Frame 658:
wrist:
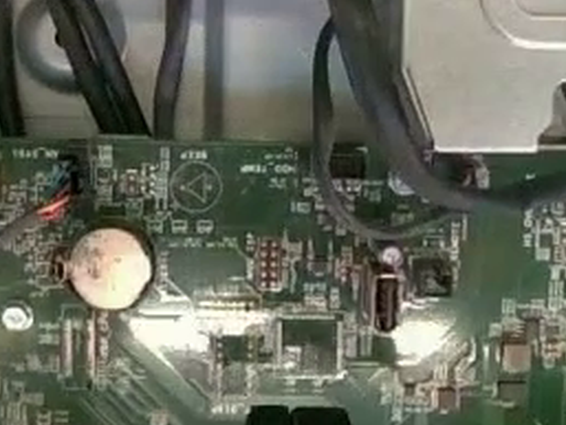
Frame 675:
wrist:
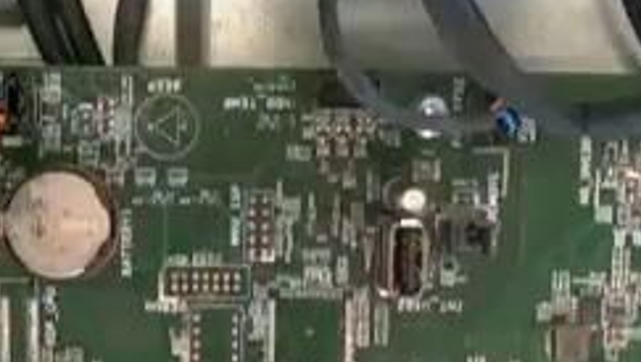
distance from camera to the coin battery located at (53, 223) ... 19.9 cm.
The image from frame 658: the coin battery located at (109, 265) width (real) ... 2.1 cm.
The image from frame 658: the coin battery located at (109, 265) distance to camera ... 21.0 cm.
